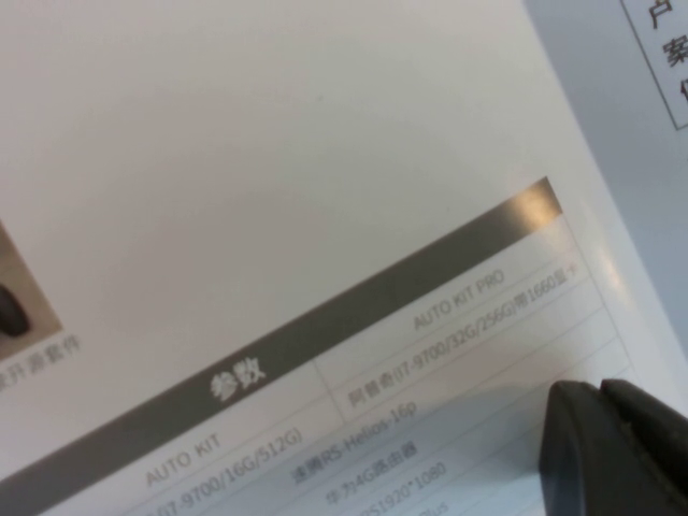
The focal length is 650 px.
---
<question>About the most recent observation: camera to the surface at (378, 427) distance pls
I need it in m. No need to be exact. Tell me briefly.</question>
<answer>Somewhere near 0.11 metres.</answer>
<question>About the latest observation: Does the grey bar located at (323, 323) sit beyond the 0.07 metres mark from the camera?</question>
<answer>yes</answer>
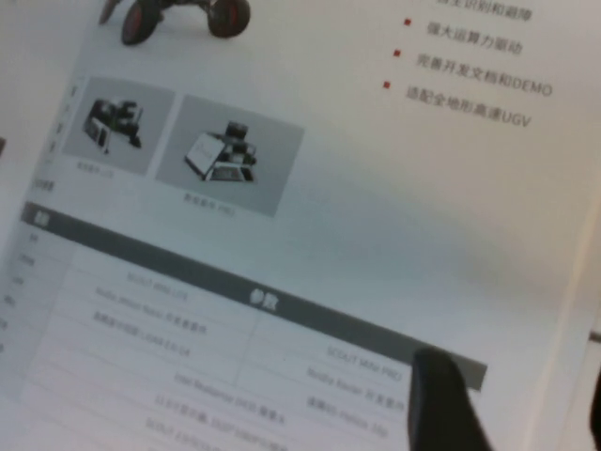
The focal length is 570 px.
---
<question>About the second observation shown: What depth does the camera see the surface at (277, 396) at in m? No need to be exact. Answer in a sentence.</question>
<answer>The surface at (277, 396) sits about 0.17 metres away.</answer>
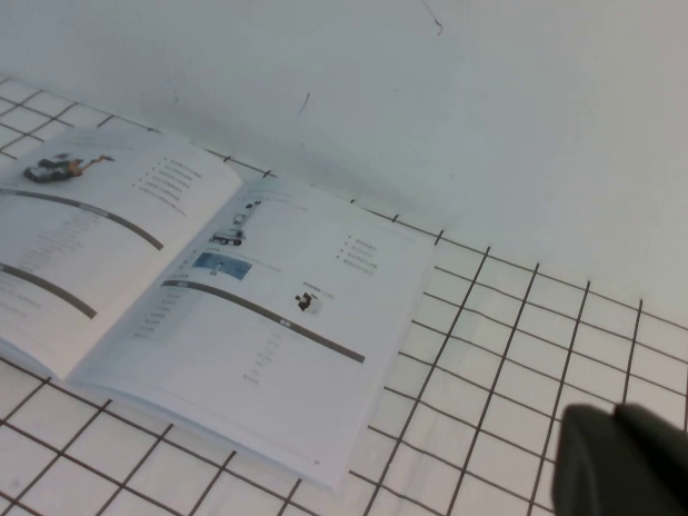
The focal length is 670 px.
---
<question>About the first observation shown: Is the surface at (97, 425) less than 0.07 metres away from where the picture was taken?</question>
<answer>no</answer>
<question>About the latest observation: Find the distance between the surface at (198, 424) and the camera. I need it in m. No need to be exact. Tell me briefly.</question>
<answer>Estimated at 0.46 metres.</answer>
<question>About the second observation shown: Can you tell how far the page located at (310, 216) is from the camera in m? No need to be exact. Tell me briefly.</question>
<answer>Close to 0.18 metres.</answer>
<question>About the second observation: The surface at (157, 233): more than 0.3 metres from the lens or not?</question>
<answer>no</answer>
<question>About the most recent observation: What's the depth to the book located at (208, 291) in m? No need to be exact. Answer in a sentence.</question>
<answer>I'd estimate 0.55 metres.</answer>
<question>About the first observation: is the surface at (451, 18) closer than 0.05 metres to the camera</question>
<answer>no</answer>
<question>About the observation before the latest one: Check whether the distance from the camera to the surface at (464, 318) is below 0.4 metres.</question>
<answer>yes</answer>
